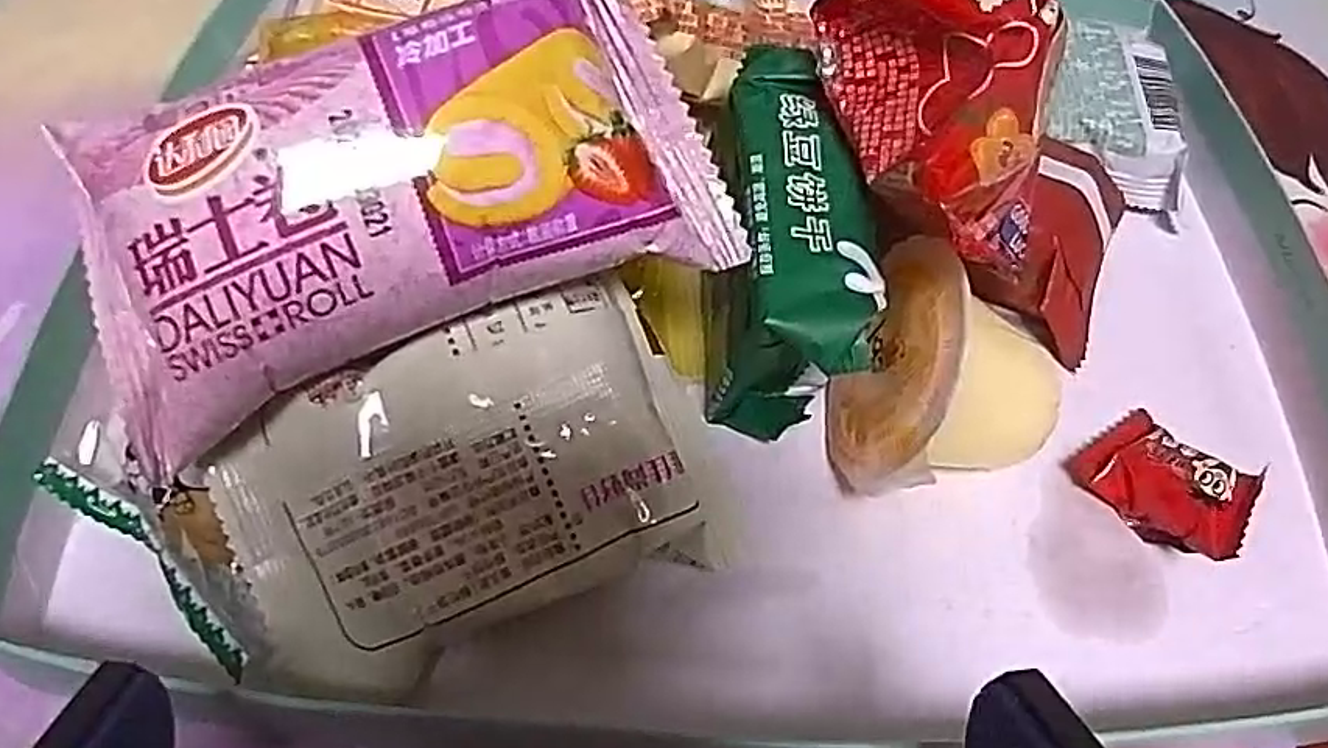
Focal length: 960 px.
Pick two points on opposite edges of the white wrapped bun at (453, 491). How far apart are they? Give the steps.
Real span ~ 8.5 cm
Endpoints: (245, 591), (674, 386)
Span in the image = sqrt((674 - 245)**2 + (591 - 386)**2) = 475 px
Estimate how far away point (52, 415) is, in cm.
18.4
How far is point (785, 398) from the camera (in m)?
0.184
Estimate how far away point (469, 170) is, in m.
0.136
